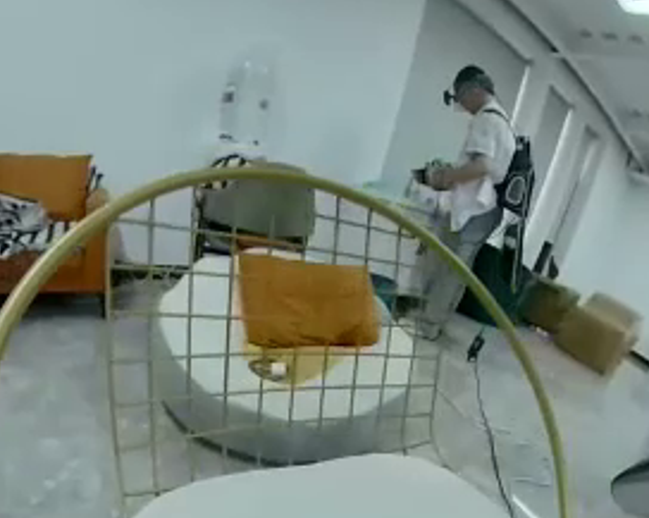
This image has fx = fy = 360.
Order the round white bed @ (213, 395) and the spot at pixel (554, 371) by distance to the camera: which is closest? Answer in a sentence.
Of the round white bed @ (213, 395) and the spot at pixel (554, 371), the one in front from the camera's view is the round white bed @ (213, 395).
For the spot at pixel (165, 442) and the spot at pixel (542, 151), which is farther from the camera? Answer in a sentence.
From the camera's viewpoint, the farther of the spot at pixel (165, 442) and the spot at pixel (542, 151) is the spot at pixel (542, 151).
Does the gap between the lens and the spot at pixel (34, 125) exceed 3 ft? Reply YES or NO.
YES
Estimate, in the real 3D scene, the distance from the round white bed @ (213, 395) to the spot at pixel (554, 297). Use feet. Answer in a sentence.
The spot at pixel (554, 297) lies at a distance from the round white bed @ (213, 395) of about 12.3 ft.
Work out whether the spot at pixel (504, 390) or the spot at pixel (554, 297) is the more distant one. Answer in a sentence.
As for the spot at pixel (504, 390) and the spot at pixel (554, 297), the farther away is the spot at pixel (554, 297).
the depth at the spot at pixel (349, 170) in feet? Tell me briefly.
The depth of the spot at pixel (349, 170) is 8.4 ft.
